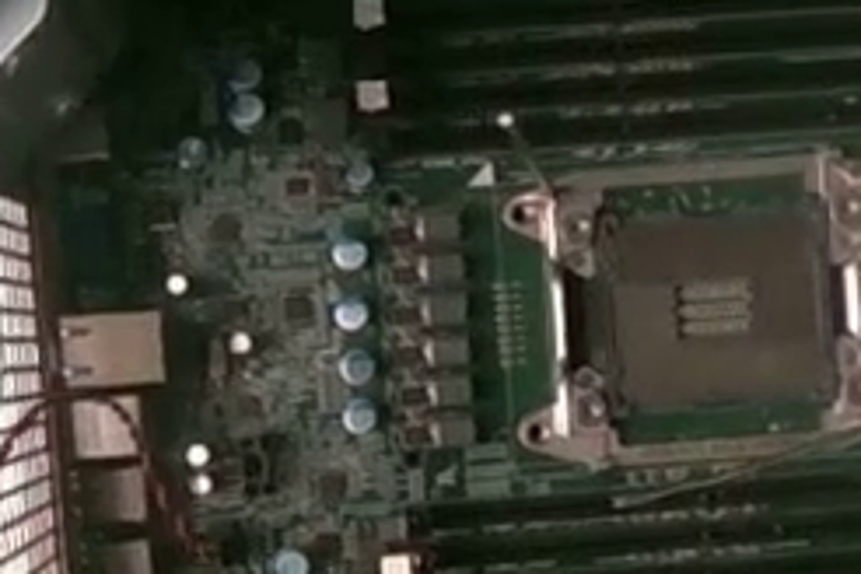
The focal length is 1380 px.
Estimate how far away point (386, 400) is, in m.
0.354
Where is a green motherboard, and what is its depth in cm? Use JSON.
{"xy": [698, 376], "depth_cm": 35.4}
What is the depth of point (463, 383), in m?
0.350
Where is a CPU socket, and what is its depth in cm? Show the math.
Position in the image: (705, 288)
Edges: (685, 167), (707, 460)
Size in pixels = √((707 − 685)² + (460 − 167)²) = 294 px
True size ≈ 7.6 cm
Distance from the camera = focal length × true size / size in pixels = 1380 × 7.6 / 294 = 35.7 cm
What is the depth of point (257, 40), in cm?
35.1
